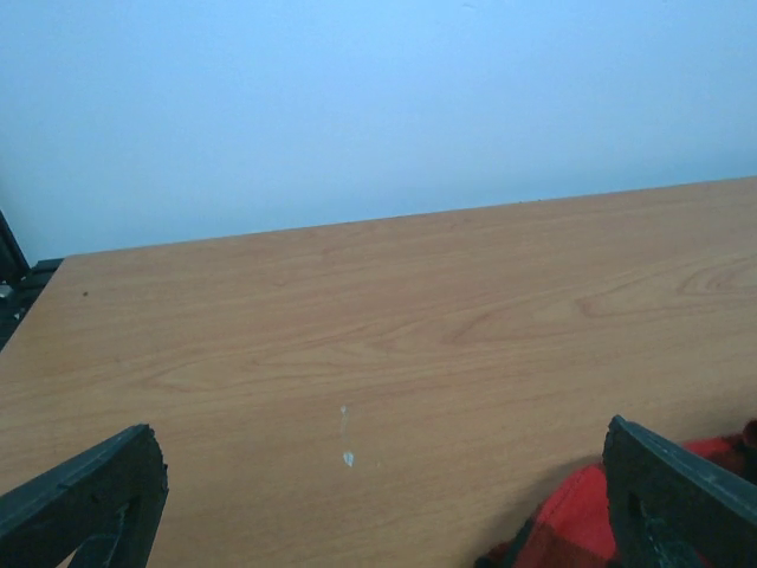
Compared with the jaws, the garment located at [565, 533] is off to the right.
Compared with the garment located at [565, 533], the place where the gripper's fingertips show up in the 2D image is higher.
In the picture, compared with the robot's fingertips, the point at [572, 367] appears higher.
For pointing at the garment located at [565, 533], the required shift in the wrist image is down.
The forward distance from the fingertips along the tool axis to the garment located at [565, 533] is 2.3 inches.
